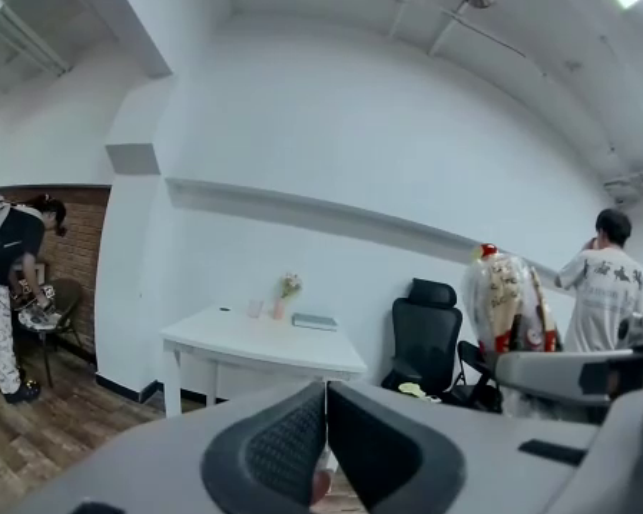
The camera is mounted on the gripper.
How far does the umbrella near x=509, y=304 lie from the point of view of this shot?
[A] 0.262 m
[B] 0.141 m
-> B
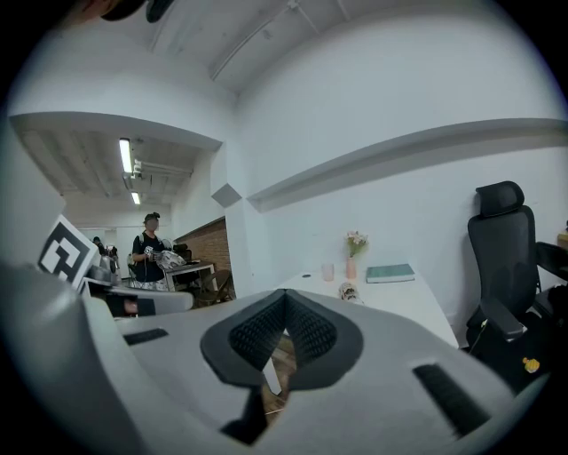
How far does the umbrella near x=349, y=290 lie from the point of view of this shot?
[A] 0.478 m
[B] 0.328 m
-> A
